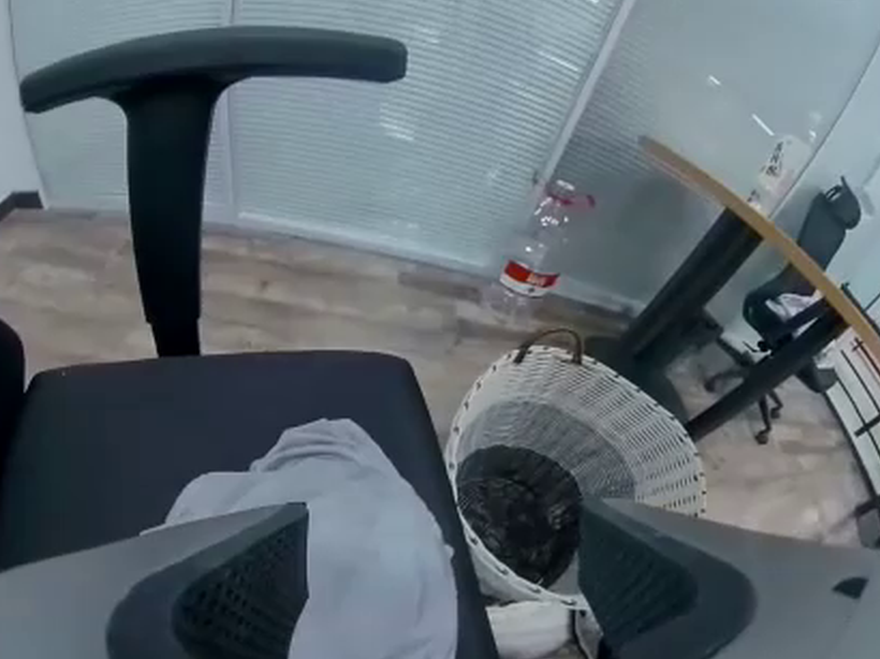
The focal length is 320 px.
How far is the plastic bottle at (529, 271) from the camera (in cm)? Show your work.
Real span ≈ 50.7 cm
Endpoints: (502, 320), (576, 192)
Span in pixels = √((576 - 502)² + (320 - 192)²) = 148 px
Depth = focal length × real span / span in pixels = 320 × 50.7 / 148 = 109.6 cm
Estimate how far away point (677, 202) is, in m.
1.08
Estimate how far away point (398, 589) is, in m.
0.18
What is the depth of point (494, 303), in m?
1.18
